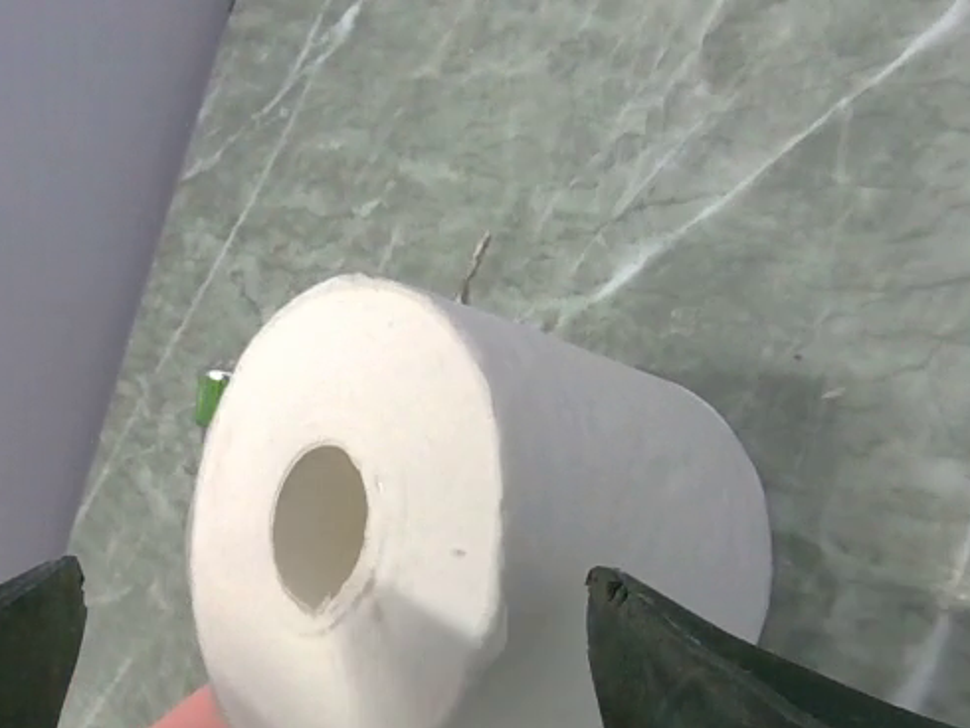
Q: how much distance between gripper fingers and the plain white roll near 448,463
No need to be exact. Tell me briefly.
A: approx 0.03 meters
